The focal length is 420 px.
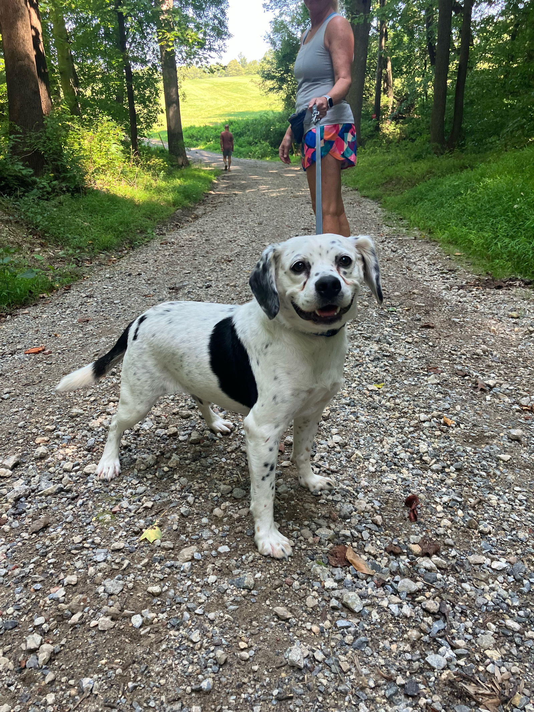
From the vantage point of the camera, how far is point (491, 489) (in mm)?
2654

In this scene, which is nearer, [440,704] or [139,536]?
[440,704]

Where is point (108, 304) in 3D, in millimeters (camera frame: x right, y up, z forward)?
(-2224, 717, 5902)

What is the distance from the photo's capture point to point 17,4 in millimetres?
8039

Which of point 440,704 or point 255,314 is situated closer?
point 440,704

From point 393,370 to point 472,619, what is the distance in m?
2.42

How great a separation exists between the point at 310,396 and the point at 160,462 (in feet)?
4.58

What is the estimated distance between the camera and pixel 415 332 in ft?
15.4

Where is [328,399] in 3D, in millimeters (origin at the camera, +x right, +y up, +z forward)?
(353, -247, 2408)

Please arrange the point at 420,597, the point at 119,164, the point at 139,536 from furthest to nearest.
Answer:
the point at 119,164 → the point at 139,536 → the point at 420,597

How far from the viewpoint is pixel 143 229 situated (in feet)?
30.5

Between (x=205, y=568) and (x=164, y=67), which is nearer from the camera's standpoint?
(x=205, y=568)

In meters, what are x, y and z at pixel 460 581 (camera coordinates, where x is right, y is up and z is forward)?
(0.97, -1.13, 2.12)

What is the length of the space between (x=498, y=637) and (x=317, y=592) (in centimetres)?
81

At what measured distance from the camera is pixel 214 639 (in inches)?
74.2

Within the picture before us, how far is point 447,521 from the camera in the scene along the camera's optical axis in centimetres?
247

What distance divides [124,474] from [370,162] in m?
16.2

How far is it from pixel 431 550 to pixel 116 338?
13.0 ft

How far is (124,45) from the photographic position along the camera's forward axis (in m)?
13.8

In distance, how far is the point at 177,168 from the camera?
16.7m

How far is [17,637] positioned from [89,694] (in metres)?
0.46

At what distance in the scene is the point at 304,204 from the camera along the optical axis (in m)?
12.3

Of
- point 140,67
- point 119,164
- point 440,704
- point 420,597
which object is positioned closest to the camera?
point 440,704
